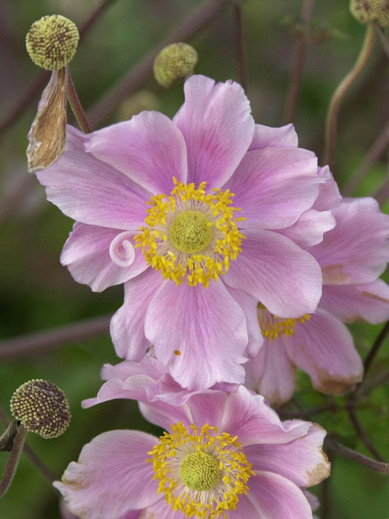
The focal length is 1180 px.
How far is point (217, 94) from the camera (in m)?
0.248
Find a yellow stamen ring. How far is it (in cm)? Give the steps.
Position in the image: (190, 233)
Opposite edges: (144, 256), (239, 210)
Apparent span = sqrt((239 - 144)**2 + (256 - 210)**2) = 106 px
Real span ~ 2.4 cm
Depth = focal length * real span / apparent span = 1180 * 2.4 / 106 = 26.7 cm
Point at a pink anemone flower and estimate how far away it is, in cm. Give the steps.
Position in the image: (191, 229)
Opposite edges: (158, 113), (235, 380)
Apparent span = sqrt((235 - 158)**2 + (380 - 113)**2) = 278 px
Real span ~ 6.1 cm
Depth = focal length * real span / apparent span = 1180 * 6.1 / 278 = 25.9 cm
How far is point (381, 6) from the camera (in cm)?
27.2
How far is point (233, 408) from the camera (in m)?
0.258
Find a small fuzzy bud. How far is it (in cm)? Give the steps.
Position in the image: (41, 408)
Opposite edges: (18, 388), (65, 430)
Apparent span = sqrt((65 - 18)**2 + (430 - 388)**2) = 63 px
Real span ~ 1.3 cm
Depth = focal length * real span / apparent span = 1180 * 1.3 / 63 = 24.3 cm
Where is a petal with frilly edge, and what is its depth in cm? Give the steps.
Position in the image: (214, 129)
Opposite edges: (213, 80), (214, 187)
Apparent span = sqrt((214 - 213)**2 + (187 - 80)**2) = 107 px
Real span ~ 2.3 cm
Depth = focal length * real span / apparent span = 1180 * 2.3 / 107 = 25.4 cm
